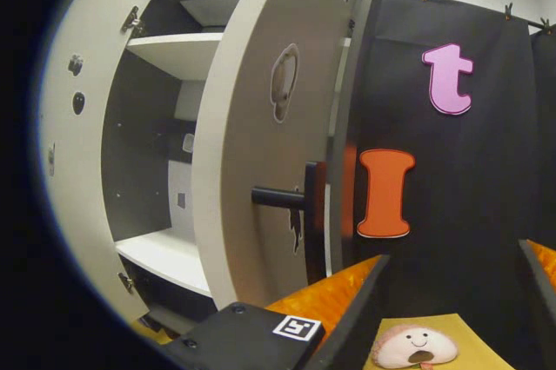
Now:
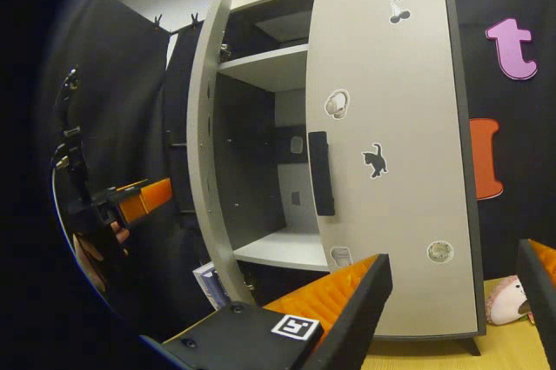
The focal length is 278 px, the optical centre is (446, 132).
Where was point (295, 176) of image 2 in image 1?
[183, 176]
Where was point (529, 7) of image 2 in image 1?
[479, 36]
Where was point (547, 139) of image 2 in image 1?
[465, 183]
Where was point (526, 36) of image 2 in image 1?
[467, 66]
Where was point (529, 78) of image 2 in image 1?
[459, 114]
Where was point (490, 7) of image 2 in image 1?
[436, 28]
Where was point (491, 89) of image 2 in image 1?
[414, 119]
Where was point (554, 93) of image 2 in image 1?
[484, 134]
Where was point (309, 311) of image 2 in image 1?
on the gripper
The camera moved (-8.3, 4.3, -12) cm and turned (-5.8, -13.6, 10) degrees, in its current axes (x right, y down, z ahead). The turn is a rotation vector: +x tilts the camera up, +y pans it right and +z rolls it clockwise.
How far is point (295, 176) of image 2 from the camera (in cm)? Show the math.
Same point in image 1: (183, 176)
Lens distortion: too large to triangulate
Depth ≈ 80.2 cm
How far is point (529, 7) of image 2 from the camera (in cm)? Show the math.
Same point in image 1: (479, 36)
Lens distortion: too large to triangulate
Depth ≈ 112.3 cm
